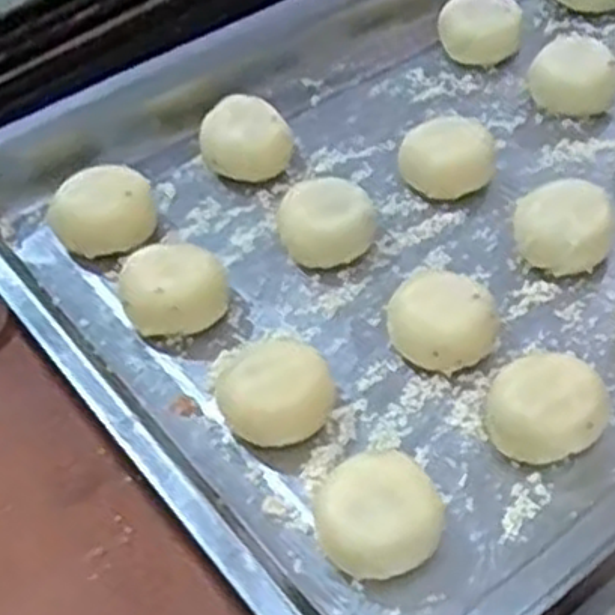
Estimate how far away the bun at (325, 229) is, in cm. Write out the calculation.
Edges: (275, 223), (376, 223)
Physical size ≈ 5.3 cm
Size in pixels = 376 − 275 = 101 px
Focal length ≈ 970 px
Depth = focal length × physical size / size in pixels = 970 × 5.3 / 101 = 50.9 cm
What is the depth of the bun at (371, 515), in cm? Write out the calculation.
Edges: (313, 514), (445, 514)
Physical size ≈ 5.4 cm
Size in pixels = 445 − 313 = 132 px
Depth = focal length × physical size / size in pixels = 970 × 5.4 / 132 = 39.7 cm
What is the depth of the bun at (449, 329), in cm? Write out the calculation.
Edges: (386, 322), (499, 322)
Physical size ≈ 5.5 cm
Size in pixels = 499 − 386 = 113 px
Depth = focal length × physical size / size in pixels = 970 × 5.5 / 113 = 47.2 cm
